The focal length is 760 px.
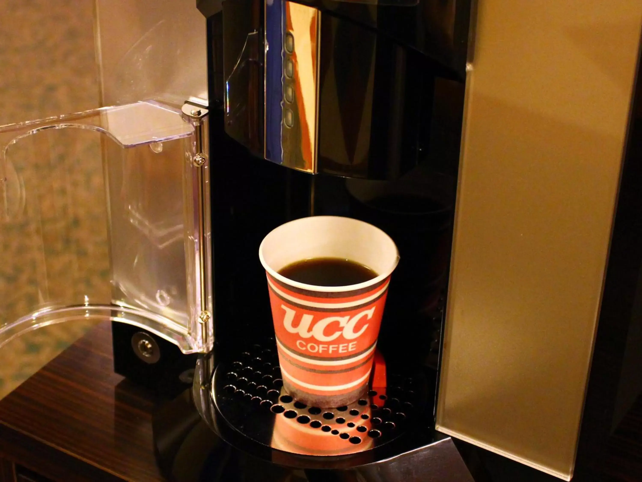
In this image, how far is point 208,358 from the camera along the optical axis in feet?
1.85

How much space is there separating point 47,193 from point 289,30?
243mm

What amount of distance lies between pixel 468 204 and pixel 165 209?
0.23 meters

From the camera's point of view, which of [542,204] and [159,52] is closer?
[542,204]

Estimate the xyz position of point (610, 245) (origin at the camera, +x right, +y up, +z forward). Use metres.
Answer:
(0.15, 0.00, 0.39)

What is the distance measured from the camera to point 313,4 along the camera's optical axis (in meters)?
0.38

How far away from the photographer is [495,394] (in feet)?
1.50

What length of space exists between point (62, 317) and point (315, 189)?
0.22 m

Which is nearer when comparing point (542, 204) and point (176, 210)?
point (542, 204)

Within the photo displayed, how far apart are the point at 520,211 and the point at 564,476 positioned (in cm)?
17

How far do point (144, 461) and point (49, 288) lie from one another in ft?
0.50

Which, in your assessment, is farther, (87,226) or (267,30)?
(87,226)

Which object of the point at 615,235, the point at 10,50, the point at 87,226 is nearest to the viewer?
the point at 615,235

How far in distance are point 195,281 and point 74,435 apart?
137mm

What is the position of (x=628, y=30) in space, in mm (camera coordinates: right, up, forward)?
(144, 99, 356)

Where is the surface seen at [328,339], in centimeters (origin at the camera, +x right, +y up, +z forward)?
(0, -6, 48)

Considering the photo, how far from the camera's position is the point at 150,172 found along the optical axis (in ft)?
1.77

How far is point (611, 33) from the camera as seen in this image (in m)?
0.36

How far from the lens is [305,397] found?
516 mm

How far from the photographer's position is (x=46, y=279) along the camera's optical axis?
1.87ft

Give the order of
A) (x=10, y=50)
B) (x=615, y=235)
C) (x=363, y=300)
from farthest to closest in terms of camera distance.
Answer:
(x=10, y=50), (x=363, y=300), (x=615, y=235)

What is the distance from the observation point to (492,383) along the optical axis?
456mm

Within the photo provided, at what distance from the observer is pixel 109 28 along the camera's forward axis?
53 centimetres
